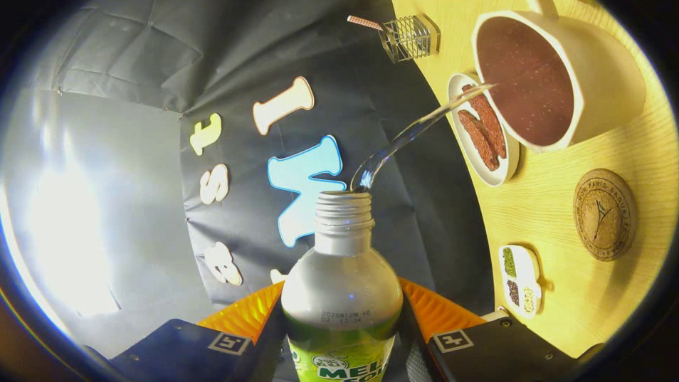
Depth to the bottle @ column 341, row 306, please. Use a full sentence. Answer: The bottle @ column 341, row 306 is at a depth of 89 mm.
I'd like to know how much farther pixel column 207, row 197 is than pixel column 427, row 143 from where the camera is. Use a full sentence. Answer: The extra depth of pixel column 207, row 197 over pixel column 427, row 143 is 411 mm.
Give me the range from the camera to pixel column 336, row 266. Use a full sentence. Answer: The z-distance from the camera to pixel column 336, row 266 is 100 mm.
Pixel column 317, row 52 or pixel column 441, row 178: which one is nearer the camera? Use a full sentence. Answer: Of pixel column 317, row 52 and pixel column 441, row 178, nearest the camera position is pixel column 441, row 178.
Between pixel column 441, row 178 and pixel column 207, row 197, how far is it? Use a full sentence. Answer: Going straight from pixel column 207, row 197 to pixel column 441, row 178 covers 986 mm.
What's the camera depth reading for pixel column 192, row 70? Use a full sentence. Answer: The distance from the camera to pixel column 192, row 70 is 768 mm.
Let me know the depth of pixel column 307, row 126. Use a full sentence. Answer: From the viewpoint of this photo, pixel column 307, row 126 is 744 mm away.
